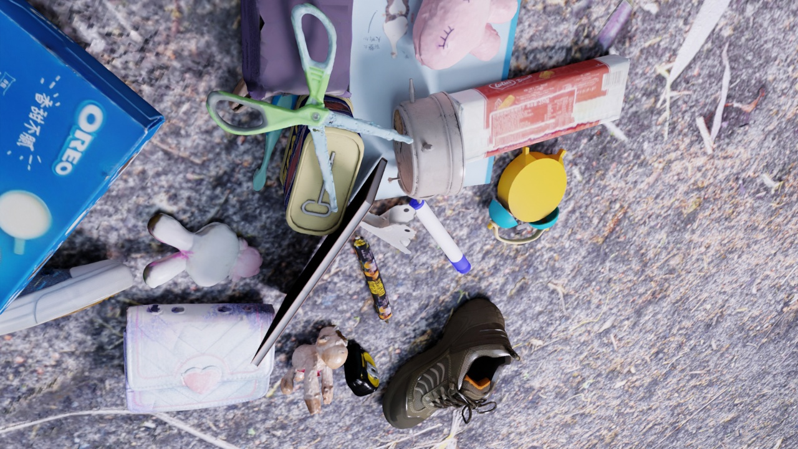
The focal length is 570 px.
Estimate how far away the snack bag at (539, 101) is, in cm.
63.4
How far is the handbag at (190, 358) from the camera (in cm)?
64.9
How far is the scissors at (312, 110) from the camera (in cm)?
46.6
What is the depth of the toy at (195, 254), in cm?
59.6
